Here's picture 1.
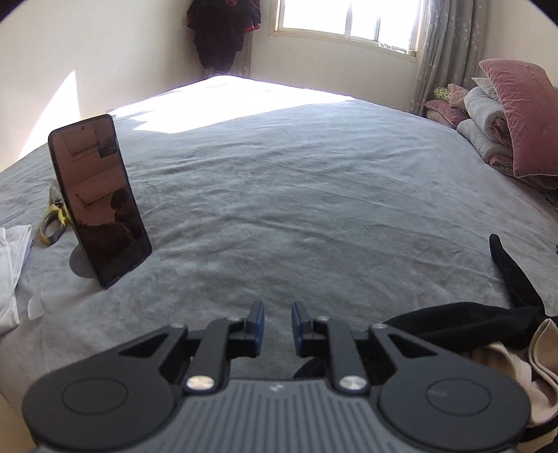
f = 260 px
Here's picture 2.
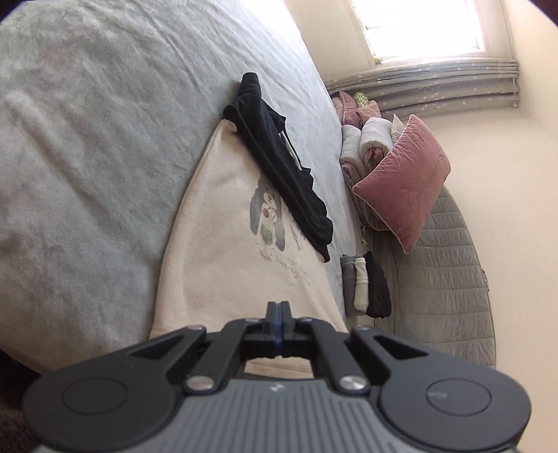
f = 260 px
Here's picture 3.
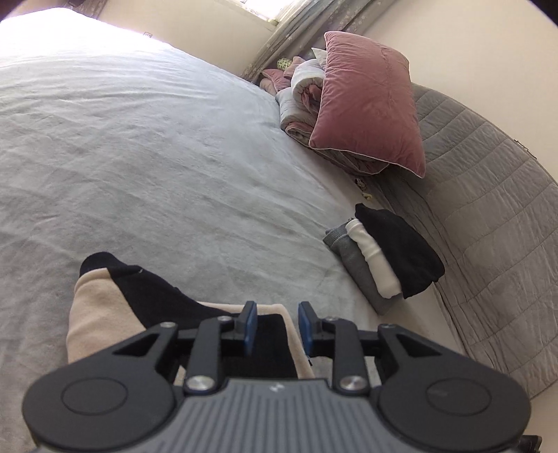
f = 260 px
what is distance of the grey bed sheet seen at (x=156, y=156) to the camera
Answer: about 36.0 cm
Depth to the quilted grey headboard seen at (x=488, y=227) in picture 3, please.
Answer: about 66.0 cm
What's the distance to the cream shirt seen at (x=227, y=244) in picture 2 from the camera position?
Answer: about 29.0 cm
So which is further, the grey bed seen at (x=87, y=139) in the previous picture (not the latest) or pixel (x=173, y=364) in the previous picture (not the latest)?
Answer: the grey bed seen at (x=87, y=139) in the previous picture (not the latest)
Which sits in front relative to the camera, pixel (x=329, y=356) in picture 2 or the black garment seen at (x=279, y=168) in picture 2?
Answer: pixel (x=329, y=356) in picture 2
